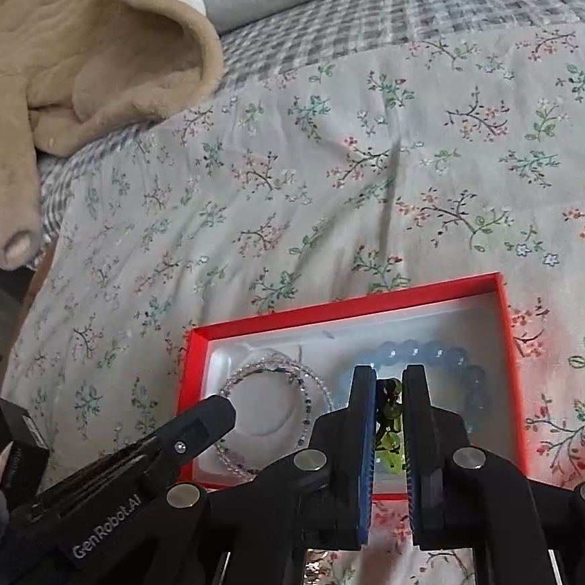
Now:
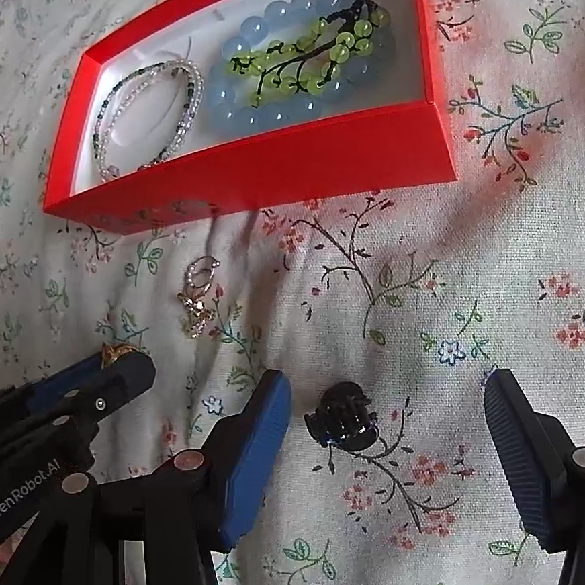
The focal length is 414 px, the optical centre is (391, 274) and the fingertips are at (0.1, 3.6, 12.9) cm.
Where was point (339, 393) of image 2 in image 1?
out of view
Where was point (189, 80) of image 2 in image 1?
[305, 392]
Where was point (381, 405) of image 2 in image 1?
out of view
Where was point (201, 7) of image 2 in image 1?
[309, 322]
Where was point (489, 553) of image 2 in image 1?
out of view
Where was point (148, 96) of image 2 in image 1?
[263, 392]
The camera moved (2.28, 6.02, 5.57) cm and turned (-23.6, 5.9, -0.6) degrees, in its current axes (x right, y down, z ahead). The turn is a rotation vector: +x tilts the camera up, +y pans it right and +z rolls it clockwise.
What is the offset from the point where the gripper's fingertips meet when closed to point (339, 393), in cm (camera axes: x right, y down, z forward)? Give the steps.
Same point in image 1: out of view, so can't triangulate
Estimated depth: about 14.4 cm
Right of the camera: about -1.9 cm
Down from the camera: about 4.3 cm
Offset = (right, down, depth) - fingertips = (-1.9, 4.3, 14.4) - (0.1, 3.6, 12.9) = (-2.0, 0.7, 1.5) cm
Between the fingers? maybe
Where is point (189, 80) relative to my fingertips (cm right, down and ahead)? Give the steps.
Same point in image 1: (305, 392)
Lens distortion: too large to triangulate
Estimated depth: about 15.0 cm
Right of the camera: about -8.8 cm
Down from the camera: about -8.4 cm
Offset = (right, down, depth) - fingertips = (-8.8, -8.4, 15.0) - (0.1, 3.6, 12.9) = (-8.9, -12.0, 2.1) cm
Between the fingers? no
